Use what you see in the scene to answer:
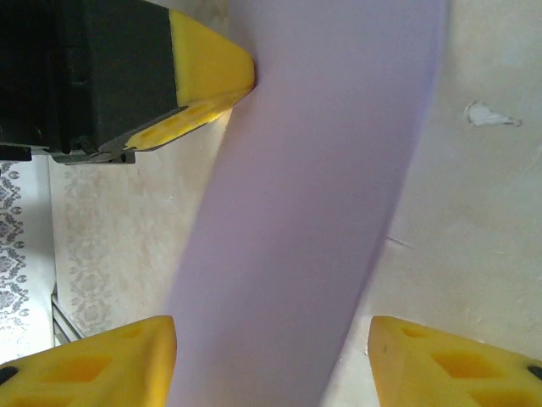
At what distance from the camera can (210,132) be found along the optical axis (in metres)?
0.179

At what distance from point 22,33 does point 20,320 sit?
0.631 metres

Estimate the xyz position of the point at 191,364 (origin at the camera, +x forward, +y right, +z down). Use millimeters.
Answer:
(212, -51, 101)

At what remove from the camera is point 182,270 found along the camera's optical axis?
0.213 m

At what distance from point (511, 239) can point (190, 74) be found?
114 mm

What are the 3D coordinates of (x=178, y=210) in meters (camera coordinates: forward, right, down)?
(0.211, -0.059, 0.002)

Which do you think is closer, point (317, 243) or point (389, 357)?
point (389, 357)

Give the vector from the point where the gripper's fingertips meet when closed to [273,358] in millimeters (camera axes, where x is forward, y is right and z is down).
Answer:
(59, 1, 34)

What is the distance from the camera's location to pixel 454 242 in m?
0.092

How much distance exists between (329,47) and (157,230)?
0.172m

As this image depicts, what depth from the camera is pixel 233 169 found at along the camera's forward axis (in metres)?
0.166

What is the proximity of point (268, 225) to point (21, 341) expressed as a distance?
25.52 inches

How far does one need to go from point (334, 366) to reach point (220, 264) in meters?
0.080

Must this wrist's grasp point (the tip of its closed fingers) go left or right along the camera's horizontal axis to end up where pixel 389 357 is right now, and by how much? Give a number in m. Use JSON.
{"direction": "right", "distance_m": 0.028}

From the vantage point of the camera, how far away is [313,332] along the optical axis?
0.437ft

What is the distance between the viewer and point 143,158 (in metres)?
0.247

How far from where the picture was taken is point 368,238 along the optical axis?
0.112 metres

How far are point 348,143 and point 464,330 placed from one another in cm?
6.6

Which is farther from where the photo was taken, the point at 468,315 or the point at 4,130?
the point at 4,130

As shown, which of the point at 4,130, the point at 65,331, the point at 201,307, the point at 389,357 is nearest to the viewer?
the point at 389,357

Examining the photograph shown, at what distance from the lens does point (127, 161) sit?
183 millimetres

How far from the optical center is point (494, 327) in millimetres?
86

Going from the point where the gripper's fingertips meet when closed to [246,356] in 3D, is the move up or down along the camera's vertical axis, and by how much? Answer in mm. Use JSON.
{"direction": "down", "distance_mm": 40}

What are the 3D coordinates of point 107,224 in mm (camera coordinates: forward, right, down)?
(323, -159, 17)

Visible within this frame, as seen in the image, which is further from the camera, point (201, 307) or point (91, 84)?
point (201, 307)

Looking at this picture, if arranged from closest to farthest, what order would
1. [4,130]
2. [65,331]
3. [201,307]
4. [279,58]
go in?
[4,130] < [279,58] < [201,307] < [65,331]

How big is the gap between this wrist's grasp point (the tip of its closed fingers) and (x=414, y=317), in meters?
0.044
